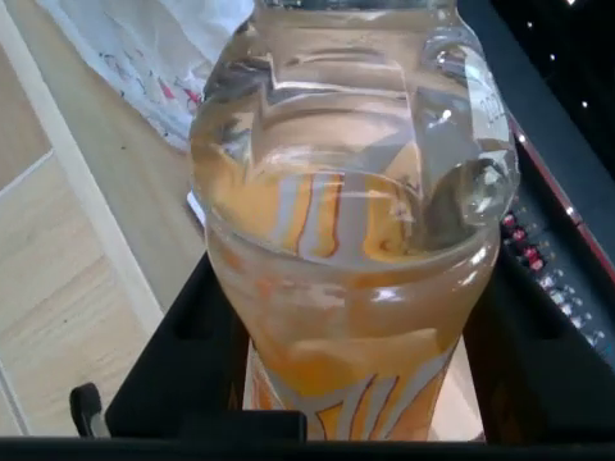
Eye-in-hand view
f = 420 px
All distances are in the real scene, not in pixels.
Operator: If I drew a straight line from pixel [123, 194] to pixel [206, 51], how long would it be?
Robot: Approx. 0.396 m
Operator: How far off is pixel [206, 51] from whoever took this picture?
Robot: Approx. 0.643 m
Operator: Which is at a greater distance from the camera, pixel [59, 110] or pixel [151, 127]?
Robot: Pixel [151, 127]
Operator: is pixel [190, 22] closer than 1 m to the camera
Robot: Yes
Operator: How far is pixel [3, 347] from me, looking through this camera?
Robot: Approx. 0.322 m
